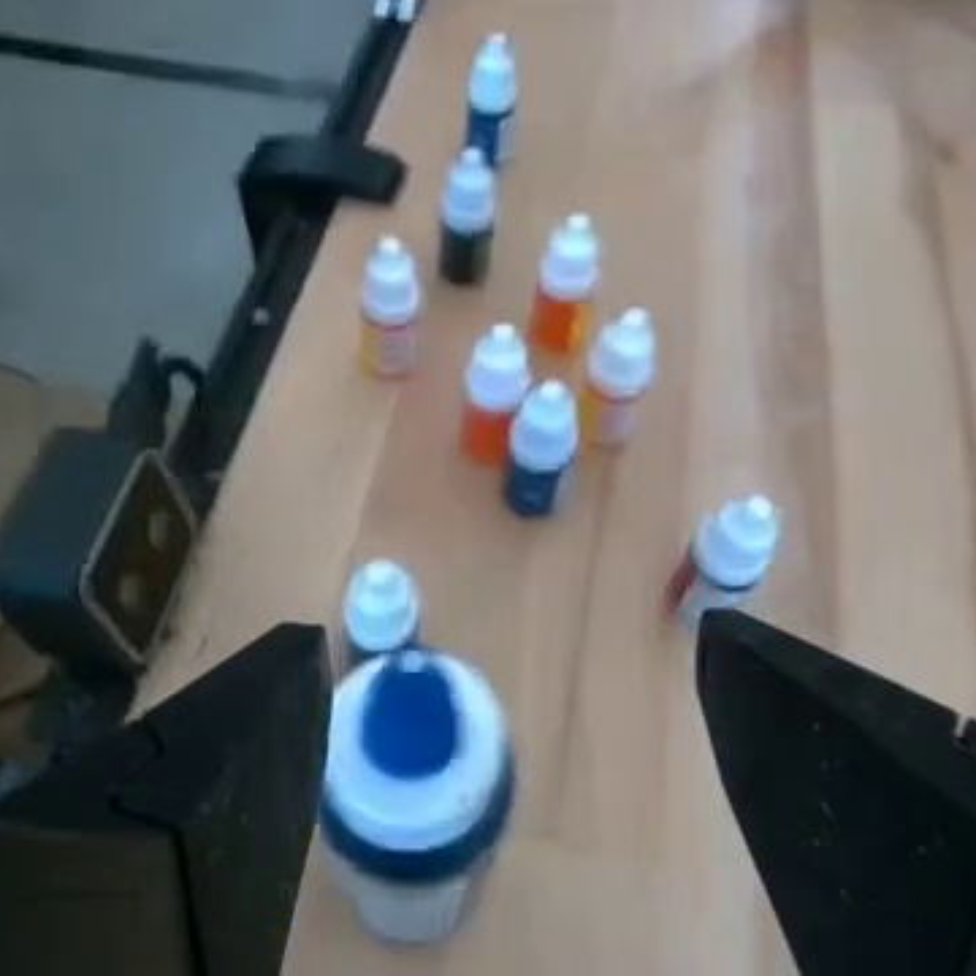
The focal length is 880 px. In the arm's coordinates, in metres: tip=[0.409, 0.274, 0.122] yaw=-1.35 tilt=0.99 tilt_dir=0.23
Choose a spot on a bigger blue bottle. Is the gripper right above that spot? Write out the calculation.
Bigger blue bottle: at (408, 760)
Where the gripper would land: (488, 872)
Error right in the picture ≈ -0.015 m
Error up in the picture ≈ -0.006 m (measured parallel to the ground, though from here the point appears above the landing spot)
Picture right, in the arm's axes = (cos(yaw), sin(yaw)) = (cos(-1.35), sin(-1.35)) = (0.219, -0.976)
Picture up, in the arm's axes = (-sin(yaw), cos(yaw)) = (0.976, 0.219)
Move = error right * picture right + error up * picture up = -0.015 * (0.219, -0.976) + (-0.006) * (0.976, 0.219) = (-0.009, 0.013) m
Goal = tip + move = (0.409, 0.274) + (-0.009, 0.013) = (0.400, 0.287) m
Length of the move = sqrt((-0.009)^2 + 0.013^2) = 0.016 m
Lined up (within 0.02 m)? 0.016 < 0.02, so yes
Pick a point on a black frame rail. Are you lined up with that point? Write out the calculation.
Black frame rail: at (294, 245)
Where the gripper would land: (488, 872)
Error right in the picture ≈ -0.064 m
Error up in the picture ≈ 0.217 m
Picture right, in the arm's axes = (cos(yaw), sin(yaw)) = (cos(-1.35), sin(-1.35)) = (0.219, -0.976)
Picture up, in the arm's axes = (-sin(yaw), cos(yaw)) = (0.976, 0.219)
Move = error right * picture right + error up * picture up = -0.064 * (0.219, -0.976) + 0.217 * (0.976, 0.219) = (0.198, 0.110) m
Goal = tip + move = (0.409, 0.274) + (0.198, 0.110) = (0.607, 0.384) m
Length of the move = sqrt(0.198^2 + 0.110^2) = 0.227 m
Lined up (within 0.02 m)? 0.227 >= 0.02, so no
